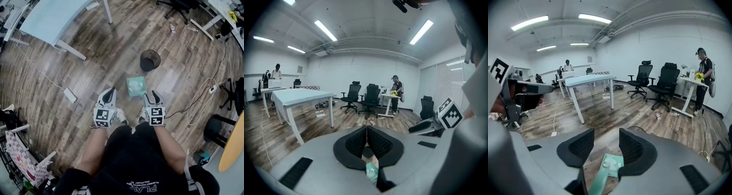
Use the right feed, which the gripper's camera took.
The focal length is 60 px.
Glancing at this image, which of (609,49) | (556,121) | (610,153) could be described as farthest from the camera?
(609,49)

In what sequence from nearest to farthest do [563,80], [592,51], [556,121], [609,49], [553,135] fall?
[553,135] → [556,121] → [563,80] → [609,49] → [592,51]

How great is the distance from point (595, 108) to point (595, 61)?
556.2cm

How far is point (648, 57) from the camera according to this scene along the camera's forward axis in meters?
2.182

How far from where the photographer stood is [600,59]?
16.496 ft

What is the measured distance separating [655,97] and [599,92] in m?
2.050

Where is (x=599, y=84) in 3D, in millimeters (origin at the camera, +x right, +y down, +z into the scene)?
(-624, -808, 3784)

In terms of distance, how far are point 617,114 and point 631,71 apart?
2701 millimetres

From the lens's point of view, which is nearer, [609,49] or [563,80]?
[563,80]

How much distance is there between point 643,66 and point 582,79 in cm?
195.2

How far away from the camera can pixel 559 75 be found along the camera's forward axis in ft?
10.910

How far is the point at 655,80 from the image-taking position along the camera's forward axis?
232.4 centimetres

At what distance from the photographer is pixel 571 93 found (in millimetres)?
798

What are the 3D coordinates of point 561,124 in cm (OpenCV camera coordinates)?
(-96.8, 54.0, 102.6)

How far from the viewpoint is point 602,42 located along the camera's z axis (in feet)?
11.918

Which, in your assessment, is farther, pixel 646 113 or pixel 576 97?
pixel 576 97

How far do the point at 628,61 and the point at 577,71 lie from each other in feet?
13.714

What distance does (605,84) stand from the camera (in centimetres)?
369.8

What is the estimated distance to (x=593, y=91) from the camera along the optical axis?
9.064 ft

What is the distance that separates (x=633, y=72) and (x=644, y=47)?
1264 mm

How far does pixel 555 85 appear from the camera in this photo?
4.032 metres

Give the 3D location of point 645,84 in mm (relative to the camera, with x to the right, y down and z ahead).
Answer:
(1082, -383, 1764)
